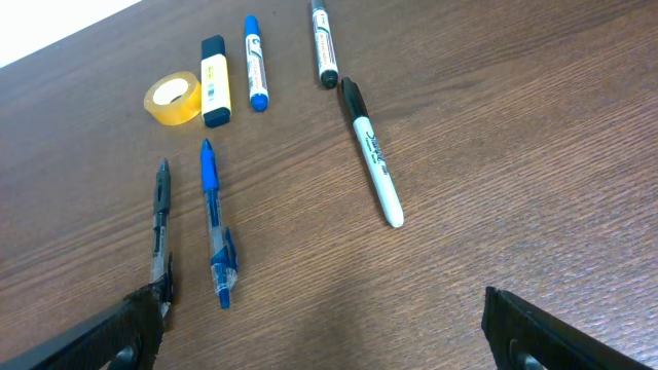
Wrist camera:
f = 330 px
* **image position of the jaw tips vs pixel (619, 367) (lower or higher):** Higher.
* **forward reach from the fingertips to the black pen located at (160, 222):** 14 centimetres.
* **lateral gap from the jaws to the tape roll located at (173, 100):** Left 14 centimetres.
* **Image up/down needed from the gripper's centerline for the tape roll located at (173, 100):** Up.
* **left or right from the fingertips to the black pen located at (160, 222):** Left.
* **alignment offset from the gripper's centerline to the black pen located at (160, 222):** Left 12 centimetres, then down 6 centimetres.
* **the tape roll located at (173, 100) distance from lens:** 31 centimetres.
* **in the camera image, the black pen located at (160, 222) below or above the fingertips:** Above.
